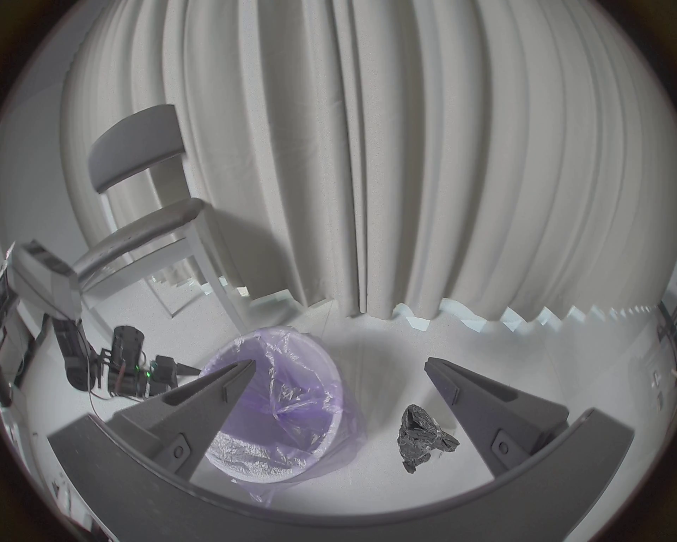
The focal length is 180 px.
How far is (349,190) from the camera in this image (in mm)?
368

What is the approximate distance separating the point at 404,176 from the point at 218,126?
0.494 metres

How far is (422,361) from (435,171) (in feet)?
1.600

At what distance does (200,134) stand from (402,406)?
87.0cm

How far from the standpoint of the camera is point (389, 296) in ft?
1.648

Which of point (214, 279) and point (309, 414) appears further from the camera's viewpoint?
point (214, 279)

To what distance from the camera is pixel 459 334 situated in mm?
509

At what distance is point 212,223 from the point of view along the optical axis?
56.5 centimetres

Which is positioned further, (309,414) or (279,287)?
(279,287)

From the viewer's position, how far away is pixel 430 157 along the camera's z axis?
0.323m

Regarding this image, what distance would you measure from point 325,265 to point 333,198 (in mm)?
243

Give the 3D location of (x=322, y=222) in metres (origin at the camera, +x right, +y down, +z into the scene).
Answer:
(-0.044, -0.133, 0.495)

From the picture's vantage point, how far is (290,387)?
0.948 feet

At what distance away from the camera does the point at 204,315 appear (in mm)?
647

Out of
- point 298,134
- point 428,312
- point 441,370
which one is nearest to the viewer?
point 441,370

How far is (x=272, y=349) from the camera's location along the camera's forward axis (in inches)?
11.74

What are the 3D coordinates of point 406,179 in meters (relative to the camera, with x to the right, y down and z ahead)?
(0.138, -0.188, 0.337)

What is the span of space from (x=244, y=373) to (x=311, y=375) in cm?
22.9

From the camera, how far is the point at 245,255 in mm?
579

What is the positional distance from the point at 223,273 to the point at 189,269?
0.252 metres

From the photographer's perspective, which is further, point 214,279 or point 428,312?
point 428,312

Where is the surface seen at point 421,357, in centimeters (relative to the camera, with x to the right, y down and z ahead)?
(23.8, 24.9, 46.7)

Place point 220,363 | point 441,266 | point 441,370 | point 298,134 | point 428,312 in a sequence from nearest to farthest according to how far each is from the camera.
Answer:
point 441,370 → point 220,363 → point 298,134 → point 441,266 → point 428,312
